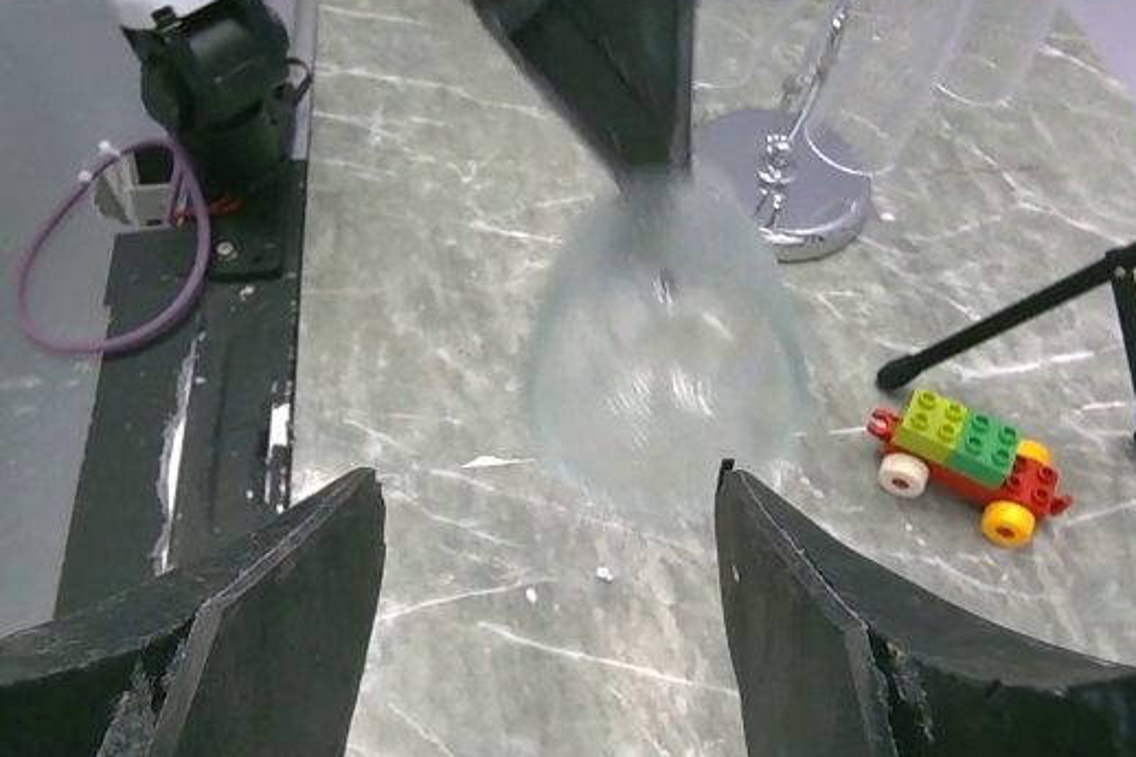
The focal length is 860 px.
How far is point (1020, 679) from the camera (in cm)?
6.3
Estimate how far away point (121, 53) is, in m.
0.706
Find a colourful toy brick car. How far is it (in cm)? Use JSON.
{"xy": [944, 444], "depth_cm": 48.7}
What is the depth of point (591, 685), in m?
0.449
